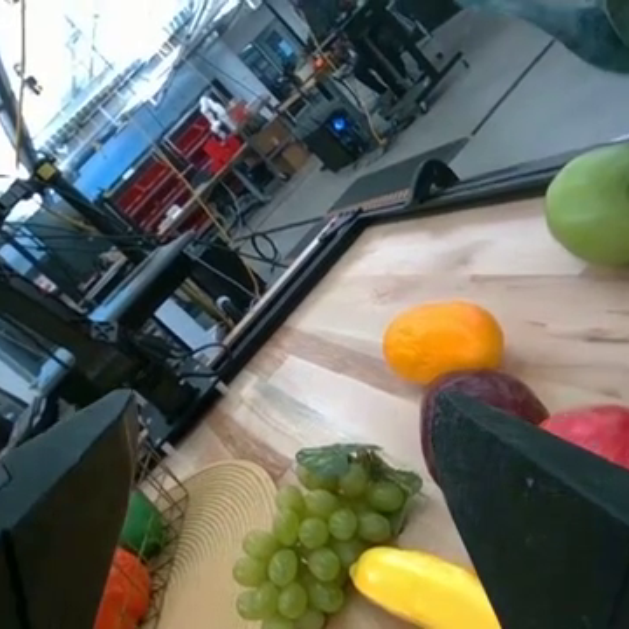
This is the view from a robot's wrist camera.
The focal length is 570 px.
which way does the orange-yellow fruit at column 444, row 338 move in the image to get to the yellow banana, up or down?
down
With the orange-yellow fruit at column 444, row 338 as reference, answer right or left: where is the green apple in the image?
right
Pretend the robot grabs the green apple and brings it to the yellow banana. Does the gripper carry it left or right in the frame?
left
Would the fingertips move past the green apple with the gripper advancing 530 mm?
yes
